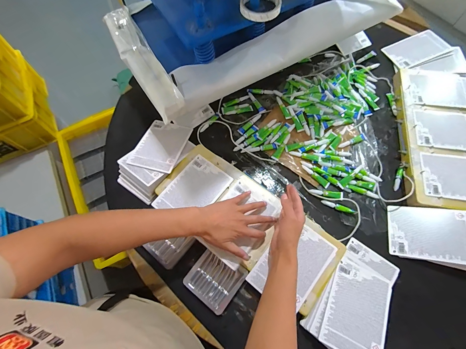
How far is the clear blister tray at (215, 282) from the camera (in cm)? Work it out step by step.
Edges: (242, 267), (212, 311)
Physical size ≈ 11.5 cm
Apparent size = √((242 − 212)² + (311 − 267)²) = 53 px
Focal length ≈ 240 px
Depth = focal length × physical size / apparent size = 240 × 11.5 / 53 = 52.1 cm
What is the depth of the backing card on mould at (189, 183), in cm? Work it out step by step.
Edges: (203, 157), (155, 208)
Physical size ≈ 16.8 cm
Apparent size = √((203 − 155)² + (208 − 157)²) = 70 px
Depth = focal length × physical size / apparent size = 240 × 16.8 / 70 = 57.6 cm
